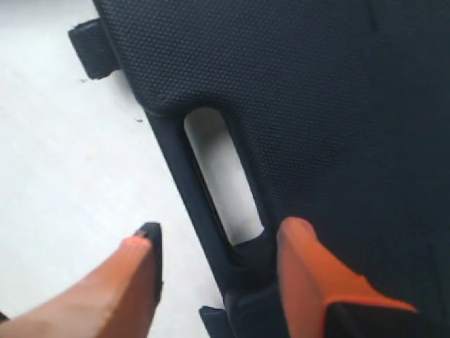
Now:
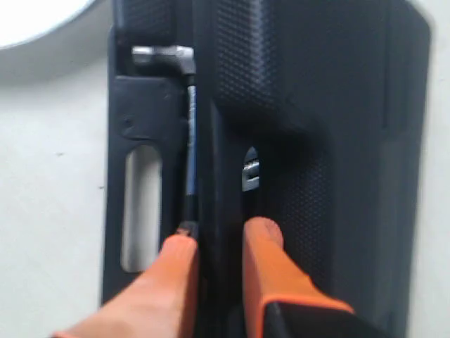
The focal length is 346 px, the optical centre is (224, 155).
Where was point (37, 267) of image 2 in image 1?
[72, 210]
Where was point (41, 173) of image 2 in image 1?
[58, 99]
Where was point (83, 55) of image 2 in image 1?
out of view
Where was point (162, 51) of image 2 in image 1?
out of view
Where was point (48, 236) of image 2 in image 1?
[78, 175]
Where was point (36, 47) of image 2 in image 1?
out of view
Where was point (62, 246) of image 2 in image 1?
[96, 187]
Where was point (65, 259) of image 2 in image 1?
[102, 201]
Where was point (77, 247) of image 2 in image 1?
[115, 188]
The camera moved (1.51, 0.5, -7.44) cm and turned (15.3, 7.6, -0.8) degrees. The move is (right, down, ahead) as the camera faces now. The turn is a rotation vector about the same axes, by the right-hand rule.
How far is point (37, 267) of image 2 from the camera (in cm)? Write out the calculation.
Same point in image 1: (72, 210)
Lens distortion: small
With the camera's turn undone = (72, 210) rotated by (-15.3, -7.6, 0.8) degrees = (-5, 317)
Parallax in y = 317 - 267 = 50 px
Pixels from centre = 317 - 155 = 162 px
Depth = (focal length · move down - pixels from centre · move ahead) / parallax = (346 · 0.5 - 162 · (-7.44)) / 50 = (173 - (-1205.28)) / 50 = 1378.28 / 50 = 27.6 cm
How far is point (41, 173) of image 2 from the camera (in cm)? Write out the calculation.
Same point in image 1: (58, 99)
Lens distortion: small
With the camera's turn undone = (58, 99) rotated by (-15.3, -7.6, 0.8) degrees = (-1, 189)
Parallax in x = -1 - 41 = -42 px
Pixels from centre = -1 - 224 = -225 px
Depth = (focal length · move right - pixels from centre · move ahead) / parallax = (346 · 1.51 - (-225) · (-7.44)) / (-42) = (522.46 - 1674) / (-42) = -1151.54 / (-42) = 27.4 cm
